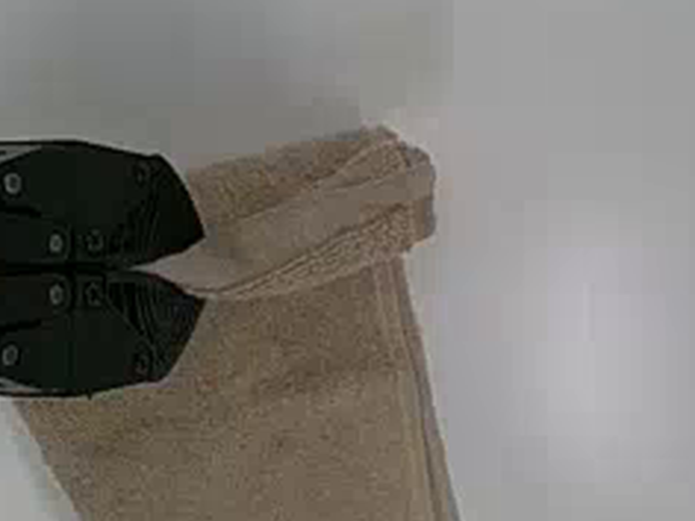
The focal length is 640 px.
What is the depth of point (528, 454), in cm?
38.5
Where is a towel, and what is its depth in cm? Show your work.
Pixel: (251, 475)
Opposite edges: (28, 420), (426, 375)
Apparent span = sqrt((426 - 28)^2 + (420 - 375)^2) = 401 px
Actual span: about 17.7 cm
Distance = focal length * actual span / apparent span = 640 * 17.7 / 401 = 28.2 cm
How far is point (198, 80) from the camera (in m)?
0.243
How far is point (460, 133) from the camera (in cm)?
29.3
